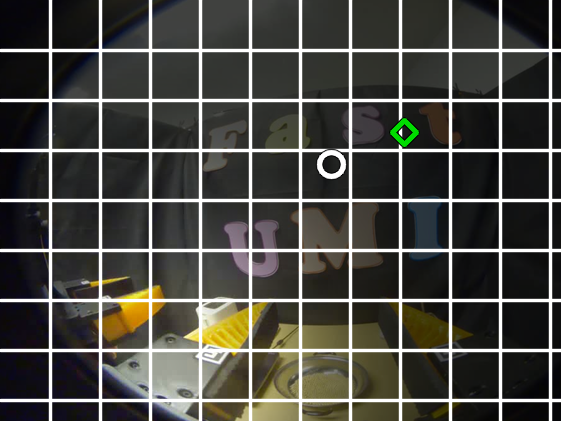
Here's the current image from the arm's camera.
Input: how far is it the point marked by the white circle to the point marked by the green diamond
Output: Around 41.7 centimetres, point to point.
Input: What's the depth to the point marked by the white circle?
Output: The point marked by the white circle sits about 87.7 centimetres away.
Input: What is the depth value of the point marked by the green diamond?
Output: I'd say 77.7 centimetres.
